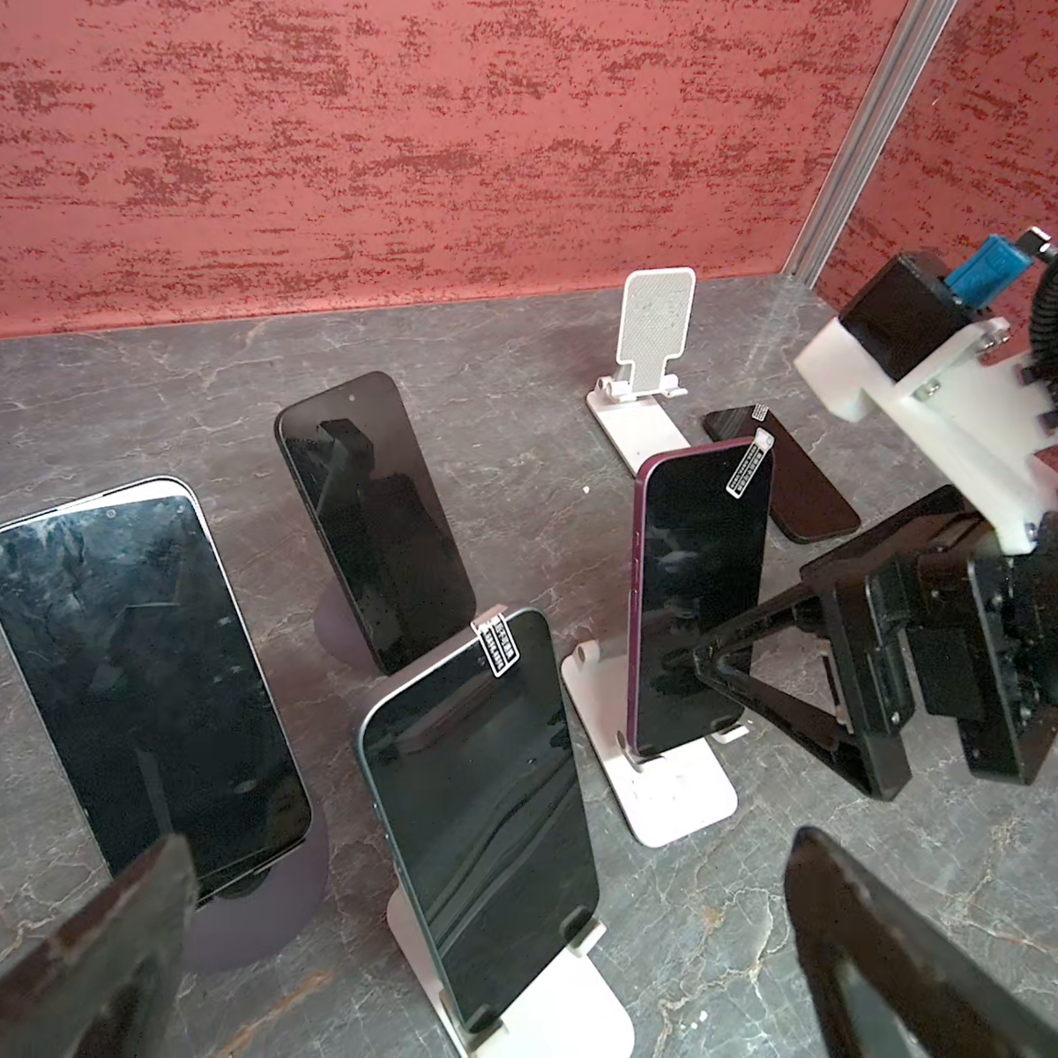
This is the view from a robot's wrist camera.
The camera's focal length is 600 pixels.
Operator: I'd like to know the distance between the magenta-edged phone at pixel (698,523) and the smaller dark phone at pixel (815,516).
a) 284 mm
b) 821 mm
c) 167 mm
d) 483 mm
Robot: a
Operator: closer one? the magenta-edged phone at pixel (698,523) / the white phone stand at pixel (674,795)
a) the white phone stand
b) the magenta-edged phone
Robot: b
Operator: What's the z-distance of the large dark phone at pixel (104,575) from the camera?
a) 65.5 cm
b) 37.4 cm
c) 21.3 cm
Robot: c
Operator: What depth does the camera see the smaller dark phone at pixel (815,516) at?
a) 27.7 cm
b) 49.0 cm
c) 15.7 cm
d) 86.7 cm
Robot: b
